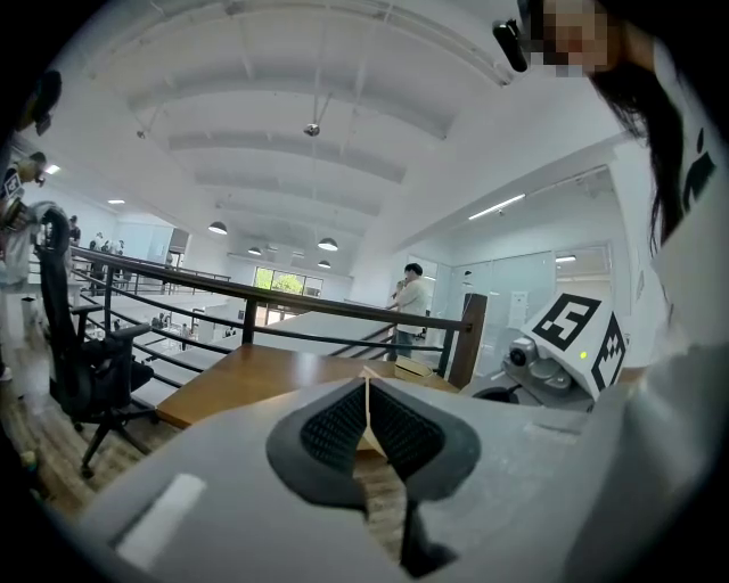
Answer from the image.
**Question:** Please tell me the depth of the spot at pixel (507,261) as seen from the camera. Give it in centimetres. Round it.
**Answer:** About 254 cm

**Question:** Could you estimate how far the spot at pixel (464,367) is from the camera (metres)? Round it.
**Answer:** About 1.26 m

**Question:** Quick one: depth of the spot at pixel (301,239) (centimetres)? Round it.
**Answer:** About 602 cm

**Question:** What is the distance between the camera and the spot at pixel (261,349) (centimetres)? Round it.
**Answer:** About 74 cm

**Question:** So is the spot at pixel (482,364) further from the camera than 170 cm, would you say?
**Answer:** Yes

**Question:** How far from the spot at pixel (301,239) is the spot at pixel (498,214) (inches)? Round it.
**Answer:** About 235 in

